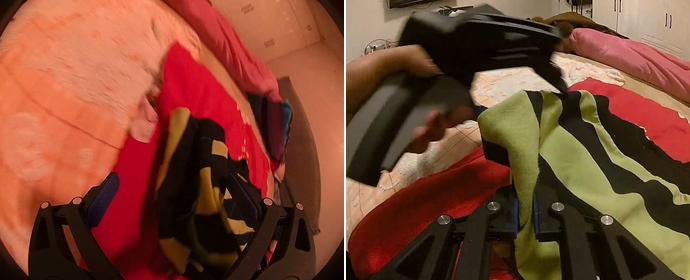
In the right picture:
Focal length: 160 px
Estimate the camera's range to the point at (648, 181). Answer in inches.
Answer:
5.1 in
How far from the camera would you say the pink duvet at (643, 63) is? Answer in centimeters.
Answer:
45.5 cm
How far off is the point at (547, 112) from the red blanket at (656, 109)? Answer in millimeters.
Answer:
334 mm
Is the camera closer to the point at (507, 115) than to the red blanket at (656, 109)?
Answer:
yep
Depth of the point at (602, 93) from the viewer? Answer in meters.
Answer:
0.310 m
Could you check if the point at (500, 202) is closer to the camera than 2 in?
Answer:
nope
